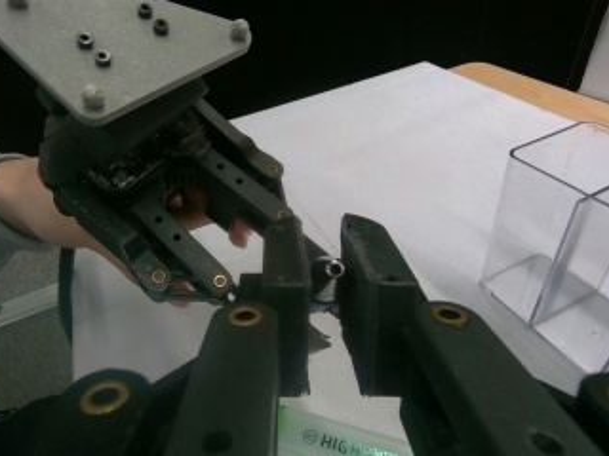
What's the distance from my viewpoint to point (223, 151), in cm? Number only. 19
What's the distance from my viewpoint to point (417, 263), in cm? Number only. 30
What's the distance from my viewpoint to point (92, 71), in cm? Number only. 12
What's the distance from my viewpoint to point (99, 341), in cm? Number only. 28
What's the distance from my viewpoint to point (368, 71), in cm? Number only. 123
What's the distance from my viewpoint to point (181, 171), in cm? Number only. 17
